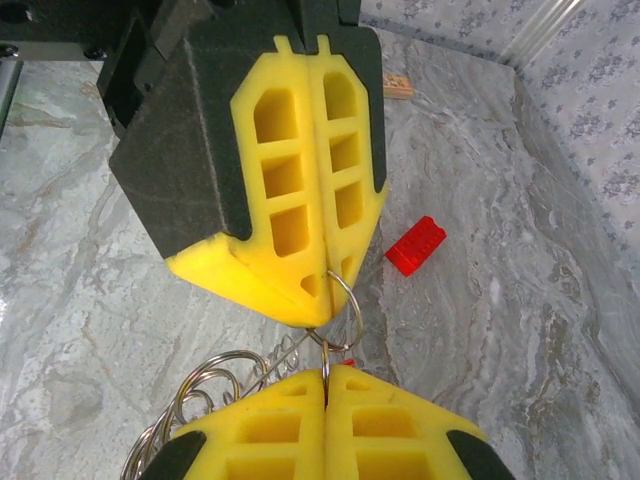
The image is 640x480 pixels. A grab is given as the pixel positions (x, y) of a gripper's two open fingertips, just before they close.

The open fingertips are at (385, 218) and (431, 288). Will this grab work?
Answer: Yes

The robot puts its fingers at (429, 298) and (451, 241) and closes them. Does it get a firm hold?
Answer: No

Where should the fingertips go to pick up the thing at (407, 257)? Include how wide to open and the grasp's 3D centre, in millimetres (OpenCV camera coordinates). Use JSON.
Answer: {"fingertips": [[394, 228], [431, 266]], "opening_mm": 53, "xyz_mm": [92, 7, 392]}

